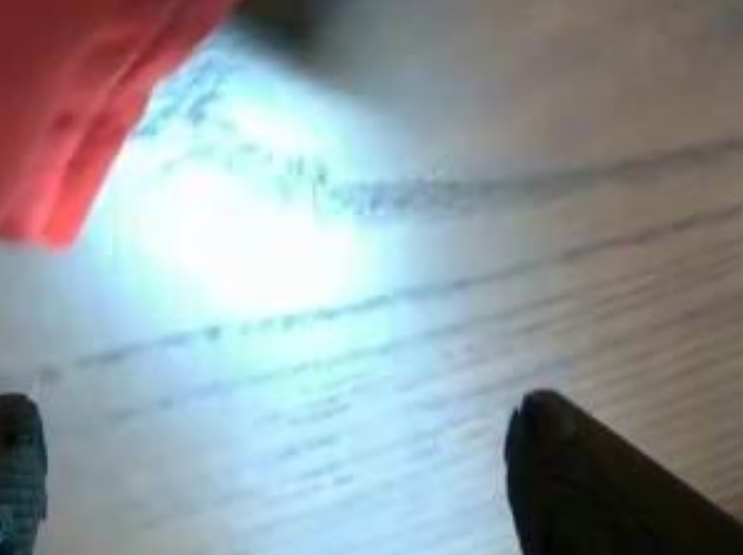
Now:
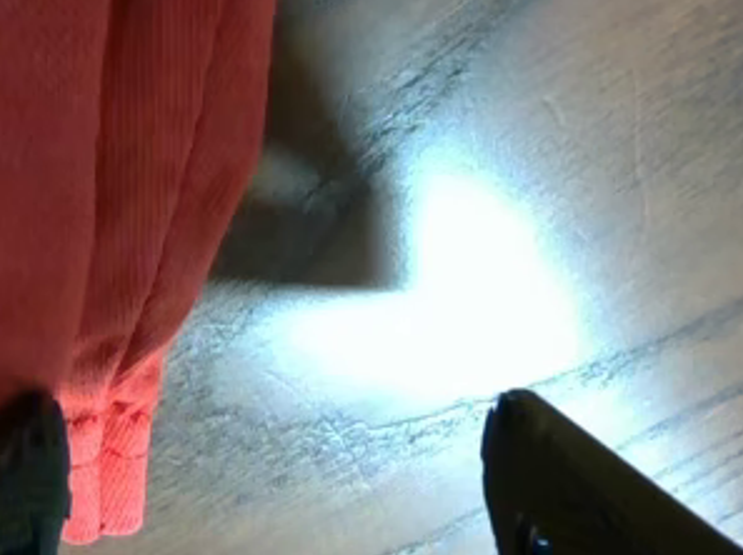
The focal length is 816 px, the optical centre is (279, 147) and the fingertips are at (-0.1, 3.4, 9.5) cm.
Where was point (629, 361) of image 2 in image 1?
[565, 184]
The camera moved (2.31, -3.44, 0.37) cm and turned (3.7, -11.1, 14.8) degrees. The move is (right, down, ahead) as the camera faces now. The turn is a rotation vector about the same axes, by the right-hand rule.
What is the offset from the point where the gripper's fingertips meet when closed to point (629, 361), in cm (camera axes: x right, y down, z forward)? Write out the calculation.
In image 1: (565, 184)
Lens distortion: small
Corrected for the turn = (565, 184) rotated by (-3.7, 11.1, -14.8) degrees = (764, 139)
Disparity in y = 139 − 361 = -222 px
Pixels from centre = 139 − 147 = -8 px
Depth = (focal length × move down − pixels from centre × move ahead) ÷ disparity = (816 × (-3.44) − (-8) × 0.37) ÷ (-222) = (-2807.04 − (-2.96)) ÷ (-222) = -2804.08 ÷ (-222) = 12.6 cm
Right of the camera = (x − centre x) × depth ÷ focal length = (629 − 279) × 12.6 ÷ 816 = 5.4 cm
Down from the camera = (y − centre y) × depth ÷ focal length = (361 − 147) × 12.6 ÷ 816 = 3.3 cm
Offset = (right, down, depth) − fingertips = (5.4, 3.3, 12.6) − (-0.1, 3.4, 9.5) = (5.5, -0.1, 3.1) cm
Between the fingers? no
